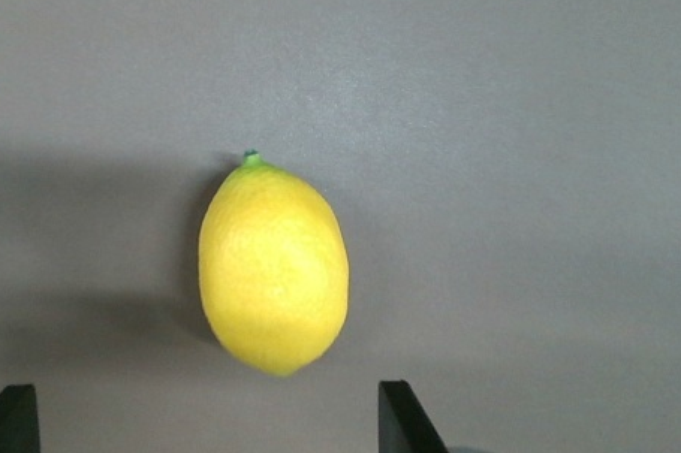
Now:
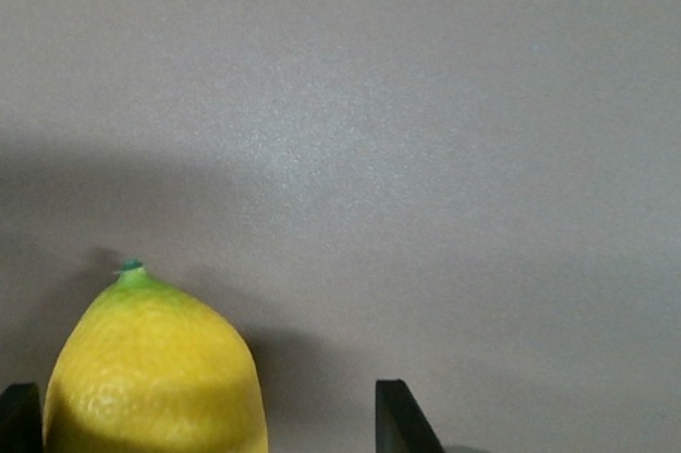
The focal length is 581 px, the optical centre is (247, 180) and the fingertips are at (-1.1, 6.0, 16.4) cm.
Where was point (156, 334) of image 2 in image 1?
[275, 190]
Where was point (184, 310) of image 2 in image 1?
[290, 178]
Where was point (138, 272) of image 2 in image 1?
[256, 157]
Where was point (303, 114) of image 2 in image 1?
[359, 53]
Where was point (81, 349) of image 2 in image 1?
[225, 203]
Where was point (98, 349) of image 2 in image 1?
[238, 201]
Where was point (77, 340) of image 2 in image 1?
[220, 199]
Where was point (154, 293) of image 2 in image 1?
[270, 168]
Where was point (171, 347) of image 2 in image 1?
[286, 199]
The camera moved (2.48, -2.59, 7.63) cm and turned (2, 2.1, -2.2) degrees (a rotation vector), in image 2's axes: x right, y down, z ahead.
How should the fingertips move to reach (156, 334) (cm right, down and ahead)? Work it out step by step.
Match in image 1: (275, 190)
Lens distortion: small
Without the rotation = (275, 190) rotated by (-2, -2.1, 2.2) degrees = (253, 211)
Shift in y = 211 - 334 = -123 px
Pixels from centre = 211 - 180 = 31 px
Depth = (focal length × move down - pixels from centre × move ahead) / shift = (581 × (-2.59) - 31 × 7.63) / (-123) = (-1504.79 - 236.53) / (-123) = -1741.32 / (-123) = 14.2 cm
Right of the camera = (x - centre x) × depth / focal length = (156 - 247) × 14.2 / 581 = -2.2 cm
Down from the camera = (y - centre y) × depth / focal length = (334 - 180) × 14.2 / 581 = 3.8 cm
Offset = (right, down, depth) - fingertips = (-2.2, 3.8, 14.2) - (-1.1, 6.0, 16.4) = (-1.1, -2.2, -2.2) cm
Would closing now pinch that exact spot? no
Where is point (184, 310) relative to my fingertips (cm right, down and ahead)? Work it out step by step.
Match in image 1: (290, 178)
Lens distortion: small
Without the rotation = (290, 178) rotated by (-2, -2.1, 2.2) degrees = (268, 200)
Shift in y = 200 - 310 = -110 px
Pixels from centre = 200 - 180 = 20 px
Depth = (focal length × move down - pixels from centre × move ahead) / shift = (581 × (-2.59) - 20 × 7.63) / (-110) = (-1504.79 - 152.6) / (-110) = -1657.39 / (-110) = 15.1 cm
Right of the camera = (x - centre x) × depth / focal length = (184 - 247) × 15.1 / 581 = -1.6 cm
Down from the camera = (y - centre y) × depth / focal length = (310 - 180) × 15.1 / 581 = 3.4 cm
Offset = (right, down, depth) - fingertips = (-1.6, 3.4, 15.1) - (-1.1, 6.0, 16.4) = (-0.5, -2.6, -1.3) cm
Would closing now pinch that exact spot? no
